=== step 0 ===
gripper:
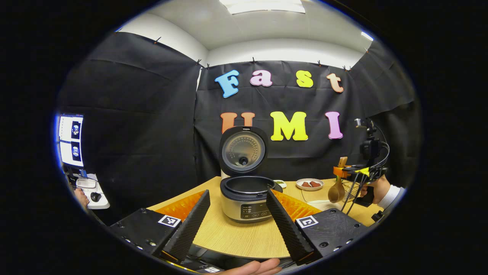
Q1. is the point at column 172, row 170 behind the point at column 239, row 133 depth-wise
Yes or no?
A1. yes

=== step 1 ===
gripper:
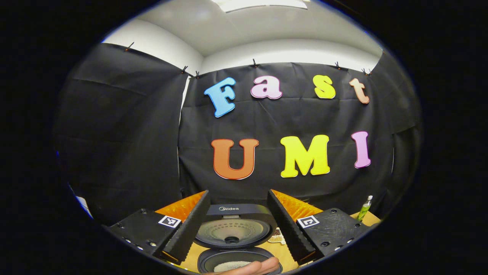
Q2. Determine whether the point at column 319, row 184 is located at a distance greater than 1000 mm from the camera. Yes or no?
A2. no

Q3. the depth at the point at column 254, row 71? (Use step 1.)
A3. 862 mm

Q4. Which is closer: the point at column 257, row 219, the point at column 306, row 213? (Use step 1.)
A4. the point at column 306, row 213

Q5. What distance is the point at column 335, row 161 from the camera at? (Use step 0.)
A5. 889 mm

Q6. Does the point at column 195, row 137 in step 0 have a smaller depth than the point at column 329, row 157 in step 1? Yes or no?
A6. no

